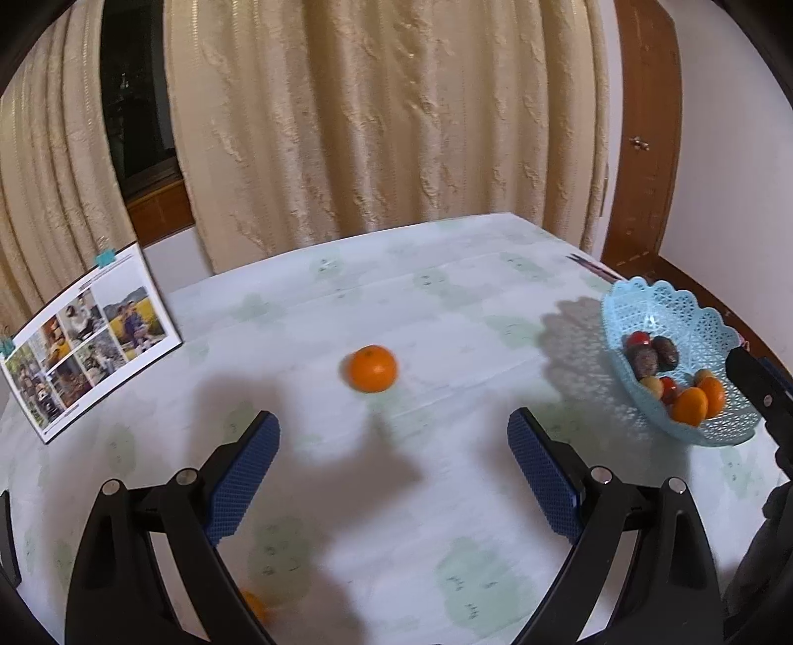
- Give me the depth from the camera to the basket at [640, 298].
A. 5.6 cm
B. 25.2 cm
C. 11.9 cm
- B.
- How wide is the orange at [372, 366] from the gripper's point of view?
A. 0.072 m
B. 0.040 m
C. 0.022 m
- B.
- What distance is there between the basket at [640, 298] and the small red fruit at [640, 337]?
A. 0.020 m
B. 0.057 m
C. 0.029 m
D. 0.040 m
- B.
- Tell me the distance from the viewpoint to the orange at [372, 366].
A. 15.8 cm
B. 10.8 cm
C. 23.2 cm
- C.
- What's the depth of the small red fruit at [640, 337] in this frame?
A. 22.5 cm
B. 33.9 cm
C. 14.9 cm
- A.
